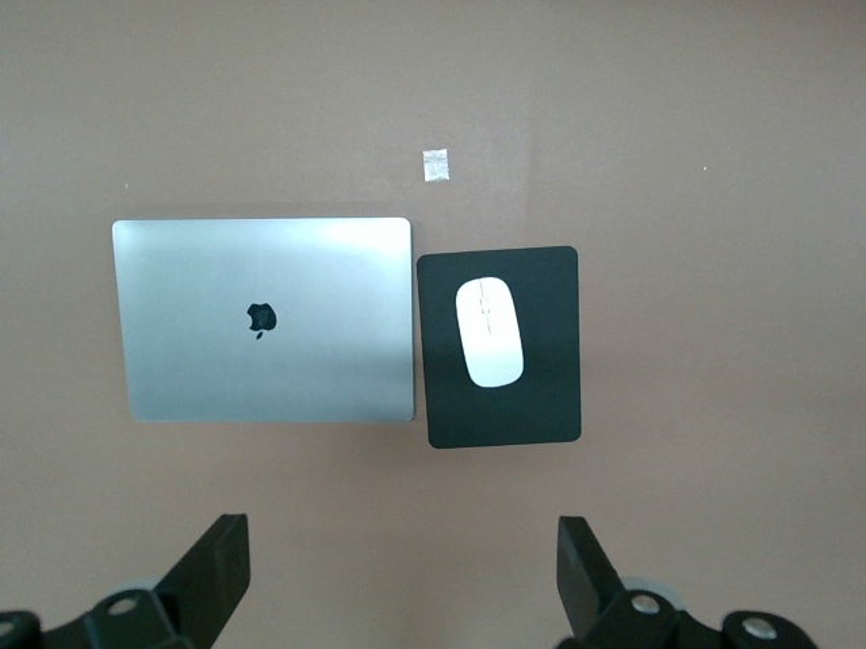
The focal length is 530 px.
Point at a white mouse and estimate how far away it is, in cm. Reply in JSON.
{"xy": [485, 304], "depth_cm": 53.2}
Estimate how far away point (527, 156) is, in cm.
50.6
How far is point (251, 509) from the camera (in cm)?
58.1
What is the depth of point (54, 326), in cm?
55.1
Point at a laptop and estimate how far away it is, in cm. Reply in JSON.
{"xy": [257, 318], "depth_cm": 53.0}
